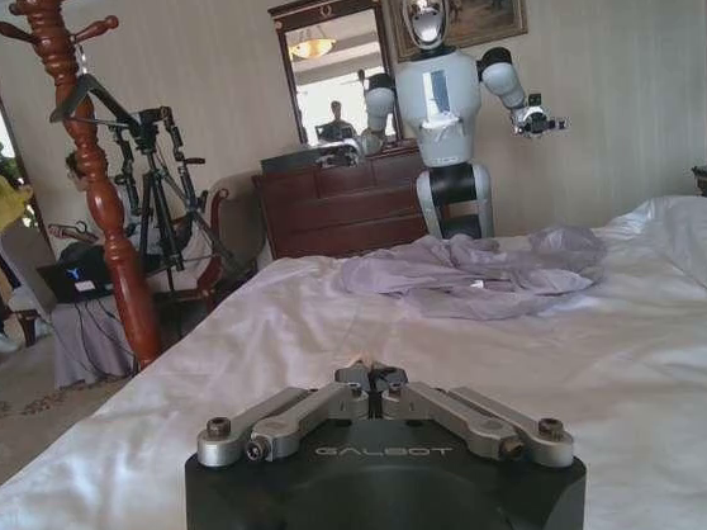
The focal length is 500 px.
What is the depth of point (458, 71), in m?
1.666
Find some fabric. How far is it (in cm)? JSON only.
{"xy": [640, 360], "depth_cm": 64.9}
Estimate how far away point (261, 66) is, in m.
3.420
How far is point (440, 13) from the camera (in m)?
1.601
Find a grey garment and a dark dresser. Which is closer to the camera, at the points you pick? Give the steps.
Grey garment: at (463, 277), depth: about 106.5 cm
Dark dresser: at (341, 211), depth: about 308.9 cm
Depths: 106.5 < 308.9
Answer: grey garment
